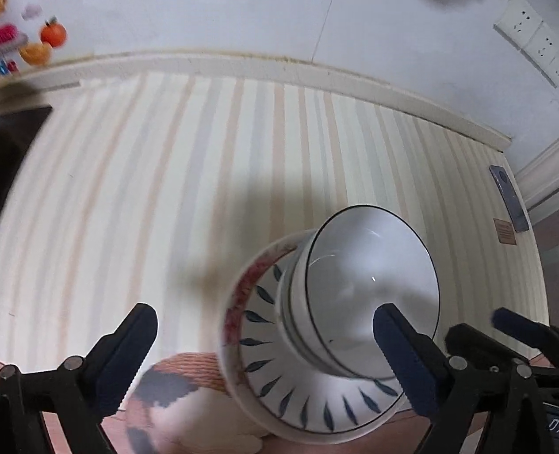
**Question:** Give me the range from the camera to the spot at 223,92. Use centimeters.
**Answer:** 37.2 cm

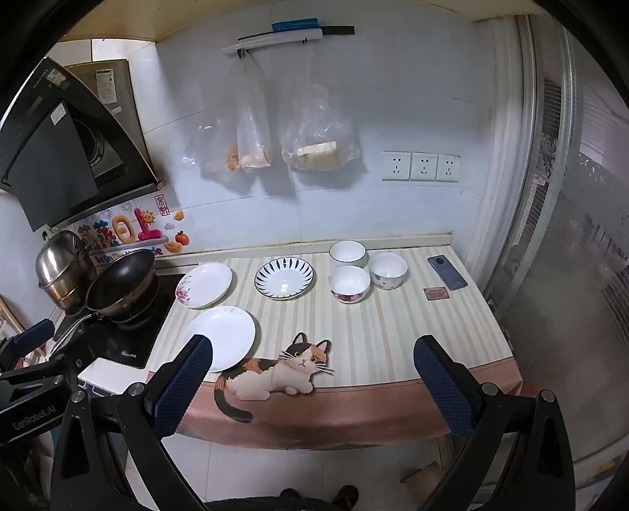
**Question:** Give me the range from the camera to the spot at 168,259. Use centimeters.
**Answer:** 86.4 cm

